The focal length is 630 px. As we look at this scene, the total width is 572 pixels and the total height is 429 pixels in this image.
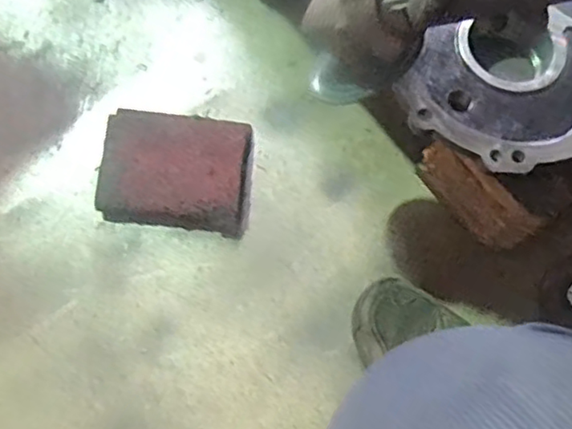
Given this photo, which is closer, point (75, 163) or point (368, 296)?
point (368, 296)

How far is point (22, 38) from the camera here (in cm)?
71.5

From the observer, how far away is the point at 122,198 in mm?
638

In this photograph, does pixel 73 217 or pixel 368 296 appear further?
pixel 73 217

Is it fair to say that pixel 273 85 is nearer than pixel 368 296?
No

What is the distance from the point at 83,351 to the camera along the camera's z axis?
62.6cm

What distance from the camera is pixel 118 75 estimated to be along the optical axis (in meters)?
0.707

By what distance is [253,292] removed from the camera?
645 millimetres

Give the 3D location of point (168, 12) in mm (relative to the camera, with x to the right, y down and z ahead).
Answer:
(-137, -236, 730)

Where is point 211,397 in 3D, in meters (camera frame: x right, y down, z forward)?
(-0.073, 0.180, 0.619)

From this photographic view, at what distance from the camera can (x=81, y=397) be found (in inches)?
24.22

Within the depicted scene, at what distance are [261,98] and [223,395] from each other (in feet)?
1.056

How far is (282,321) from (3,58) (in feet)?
1.413

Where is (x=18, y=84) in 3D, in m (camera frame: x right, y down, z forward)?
(-0.300, -0.146, 0.701)

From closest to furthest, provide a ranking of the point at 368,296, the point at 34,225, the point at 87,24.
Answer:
the point at 368,296, the point at 34,225, the point at 87,24

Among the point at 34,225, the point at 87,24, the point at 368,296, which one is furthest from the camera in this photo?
the point at 87,24

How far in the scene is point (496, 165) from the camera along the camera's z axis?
481 mm

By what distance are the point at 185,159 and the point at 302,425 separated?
0.293 meters

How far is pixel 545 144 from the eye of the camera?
48.7 cm

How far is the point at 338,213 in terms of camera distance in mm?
667

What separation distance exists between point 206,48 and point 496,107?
14.00 inches

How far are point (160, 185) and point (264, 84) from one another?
0.169 metres

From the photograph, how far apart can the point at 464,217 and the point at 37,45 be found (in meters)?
0.511
